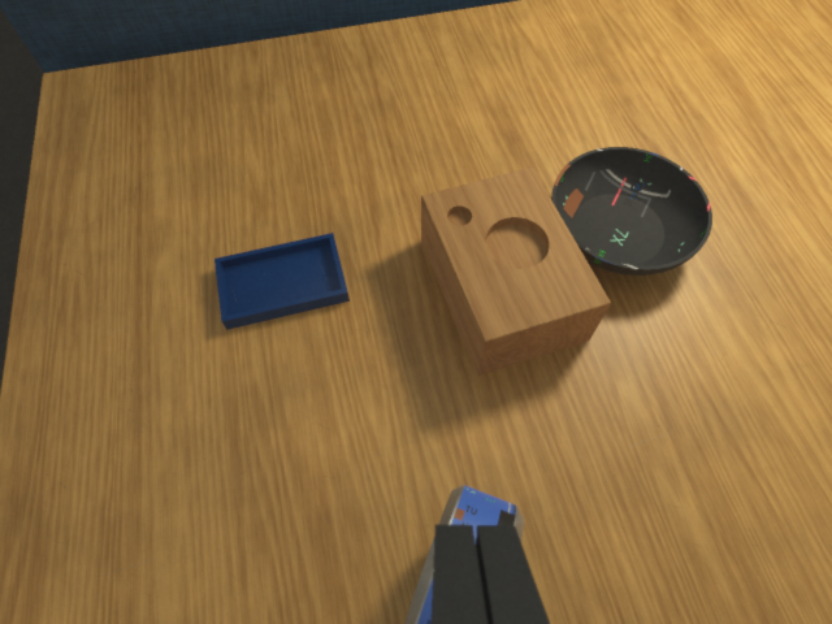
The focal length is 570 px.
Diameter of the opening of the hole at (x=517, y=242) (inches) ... 1.5
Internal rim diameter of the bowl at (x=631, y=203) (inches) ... 4.0
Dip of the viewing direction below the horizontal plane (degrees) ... 61
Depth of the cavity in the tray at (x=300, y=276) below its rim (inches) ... 0.3
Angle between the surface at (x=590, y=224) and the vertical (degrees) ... 90
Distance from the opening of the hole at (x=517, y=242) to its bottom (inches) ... 0.3
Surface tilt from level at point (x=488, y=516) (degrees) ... 40
